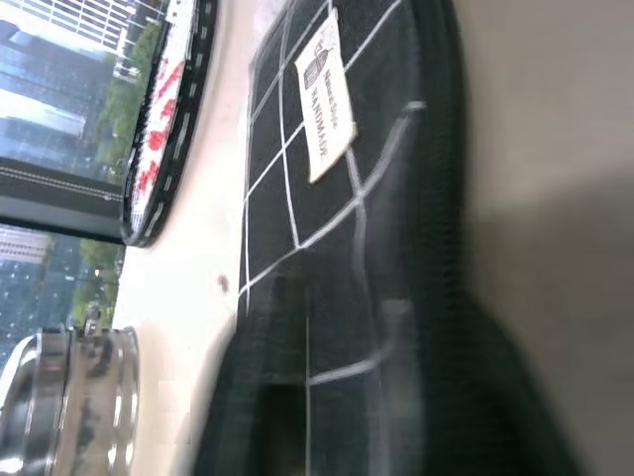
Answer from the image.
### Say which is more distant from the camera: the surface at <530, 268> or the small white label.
the small white label

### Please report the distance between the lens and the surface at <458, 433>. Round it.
6 centimeters

